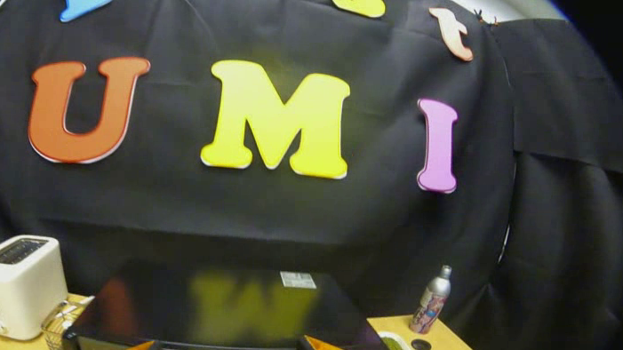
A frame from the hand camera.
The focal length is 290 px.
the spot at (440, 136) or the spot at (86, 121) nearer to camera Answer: the spot at (86, 121)
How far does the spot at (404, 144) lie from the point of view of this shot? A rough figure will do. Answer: 72cm
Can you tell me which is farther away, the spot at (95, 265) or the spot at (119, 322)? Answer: the spot at (95, 265)
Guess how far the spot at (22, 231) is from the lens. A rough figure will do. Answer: 38cm
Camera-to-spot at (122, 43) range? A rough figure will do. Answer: 48cm
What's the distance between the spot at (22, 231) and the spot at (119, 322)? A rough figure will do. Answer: 53cm
